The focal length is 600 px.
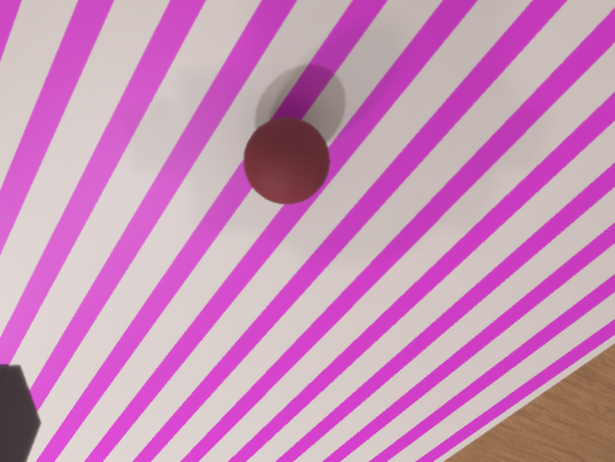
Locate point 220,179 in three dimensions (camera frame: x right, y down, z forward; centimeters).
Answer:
(-3.8, -2.3, 25.7)

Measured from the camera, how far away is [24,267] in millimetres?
281

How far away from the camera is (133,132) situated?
240 millimetres

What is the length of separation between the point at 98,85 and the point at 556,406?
1.526 m

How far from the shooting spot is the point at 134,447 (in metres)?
0.382

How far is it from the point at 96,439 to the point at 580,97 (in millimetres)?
334

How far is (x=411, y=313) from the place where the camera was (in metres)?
0.317

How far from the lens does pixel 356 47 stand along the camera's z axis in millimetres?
224

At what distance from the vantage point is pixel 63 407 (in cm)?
35.1

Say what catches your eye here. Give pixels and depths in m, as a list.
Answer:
- ball (286,160): 0.216 m

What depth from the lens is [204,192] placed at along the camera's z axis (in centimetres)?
26.1

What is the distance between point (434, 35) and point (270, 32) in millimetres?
61

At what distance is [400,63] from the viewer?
0.753 feet

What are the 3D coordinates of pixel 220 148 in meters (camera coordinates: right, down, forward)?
(-0.036, -0.035, 0.247)

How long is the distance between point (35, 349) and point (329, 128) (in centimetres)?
20.4
